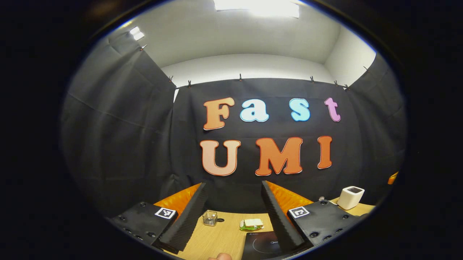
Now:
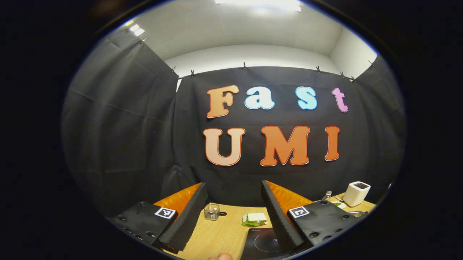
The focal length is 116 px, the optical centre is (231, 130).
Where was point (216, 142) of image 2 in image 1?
[213, 153]
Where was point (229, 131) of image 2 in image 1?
[225, 143]
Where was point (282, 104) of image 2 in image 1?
[276, 116]
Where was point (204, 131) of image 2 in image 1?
[201, 143]
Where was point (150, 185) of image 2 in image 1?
[149, 193]
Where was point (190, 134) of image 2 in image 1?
[187, 145]
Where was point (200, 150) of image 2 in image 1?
[197, 160]
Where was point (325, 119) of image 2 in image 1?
[317, 130]
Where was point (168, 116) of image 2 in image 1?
[166, 126]
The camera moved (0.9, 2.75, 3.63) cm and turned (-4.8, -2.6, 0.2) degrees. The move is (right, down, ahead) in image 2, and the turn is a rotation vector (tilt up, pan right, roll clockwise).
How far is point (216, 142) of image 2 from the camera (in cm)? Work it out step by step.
Match in image 1: (213, 153)
Lens distortion: small
With the camera's turn undone = (213, 153) rotated by (4.8, 2.6, -0.2) degrees = (219, 143)
Disparity in x = 219 - 216 = 3 px, too small to triangulate
Depth by eye ≈ 85.1 cm
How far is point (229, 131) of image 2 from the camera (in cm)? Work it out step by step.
Match in image 1: (225, 143)
Lens distortion: small
With the camera's turn undone = (225, 143) rotated by (4.8, 2.6, -0.2) degrees = (230, 133)
Disparity in y = 133 - 131 = 2 px, too small to triangulate
Depth by eye ≈ 83.9 cm
